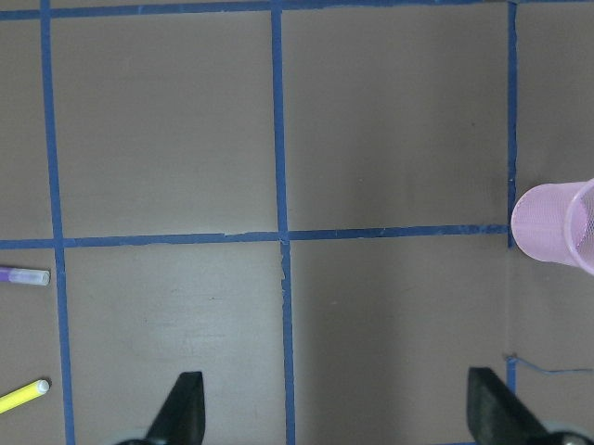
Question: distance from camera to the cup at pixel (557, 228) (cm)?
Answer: 37.4 centimeters

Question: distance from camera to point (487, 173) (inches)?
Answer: 17.9 inches

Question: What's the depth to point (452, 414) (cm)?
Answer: 46.8 centimeters

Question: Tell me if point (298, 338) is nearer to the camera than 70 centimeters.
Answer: yep

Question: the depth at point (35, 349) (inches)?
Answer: 18.2 inches

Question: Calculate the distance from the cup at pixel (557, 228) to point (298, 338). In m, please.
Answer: 0.270 meters

